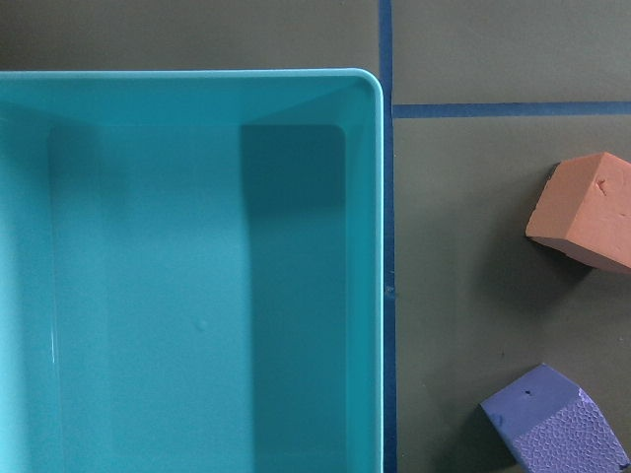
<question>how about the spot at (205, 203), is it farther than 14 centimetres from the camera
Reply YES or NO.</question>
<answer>YES</answer>
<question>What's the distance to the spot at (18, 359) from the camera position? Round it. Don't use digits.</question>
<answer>Thirty-two centimetres</answer>
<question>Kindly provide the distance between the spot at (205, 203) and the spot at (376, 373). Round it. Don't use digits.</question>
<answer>Eighteen centimetres</answer>
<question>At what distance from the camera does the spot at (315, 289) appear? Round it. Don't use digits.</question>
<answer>Thirty-five centimetres</answer>
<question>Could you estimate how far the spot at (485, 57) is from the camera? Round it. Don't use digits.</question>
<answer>Thirty-four centimetres</answer>
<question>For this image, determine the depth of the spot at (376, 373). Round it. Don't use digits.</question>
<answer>Twenty-five centimetres</answer>
